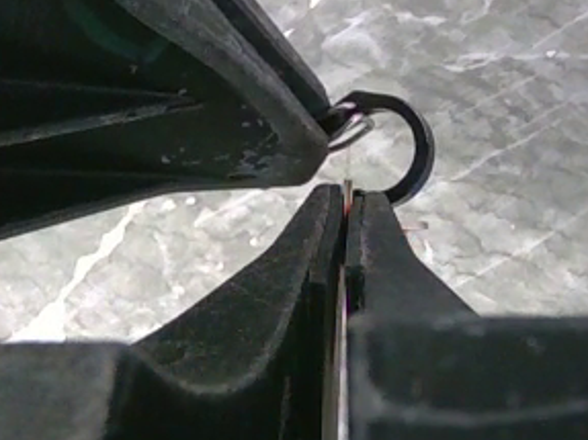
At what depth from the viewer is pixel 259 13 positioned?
0.13m

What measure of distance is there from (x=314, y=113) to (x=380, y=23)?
0.16m

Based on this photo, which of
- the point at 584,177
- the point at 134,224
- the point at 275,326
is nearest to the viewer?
the point at 275,326

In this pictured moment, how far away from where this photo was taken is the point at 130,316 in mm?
310

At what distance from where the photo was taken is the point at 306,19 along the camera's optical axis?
12.11 inches

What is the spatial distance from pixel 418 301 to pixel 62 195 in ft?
0.21

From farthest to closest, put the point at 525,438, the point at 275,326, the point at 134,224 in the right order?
1. the point at 134,224
2. the point at 275,326
3. the point at 525,438

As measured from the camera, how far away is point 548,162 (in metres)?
0.28

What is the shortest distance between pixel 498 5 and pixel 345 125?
0.17 meters

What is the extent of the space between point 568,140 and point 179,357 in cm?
23.4

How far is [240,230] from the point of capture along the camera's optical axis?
0.30 metres

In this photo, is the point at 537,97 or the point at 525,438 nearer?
the point at 525,438

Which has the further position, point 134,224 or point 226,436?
point 134,224

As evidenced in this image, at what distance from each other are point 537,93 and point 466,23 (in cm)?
3.8

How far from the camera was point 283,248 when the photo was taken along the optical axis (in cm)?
11.4

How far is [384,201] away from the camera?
0.459ft

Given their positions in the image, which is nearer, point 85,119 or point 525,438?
point 525,438

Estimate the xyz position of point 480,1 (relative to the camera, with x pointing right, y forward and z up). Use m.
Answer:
(0.071, 0.294, 0.083)

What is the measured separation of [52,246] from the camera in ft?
1.05

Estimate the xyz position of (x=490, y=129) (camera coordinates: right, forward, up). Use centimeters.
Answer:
(7.2, 28.9, 3.3)

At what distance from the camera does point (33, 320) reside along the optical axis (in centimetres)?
31.8

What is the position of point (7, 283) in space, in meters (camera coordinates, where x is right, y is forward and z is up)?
(-0.107, 0.322, -0.023)
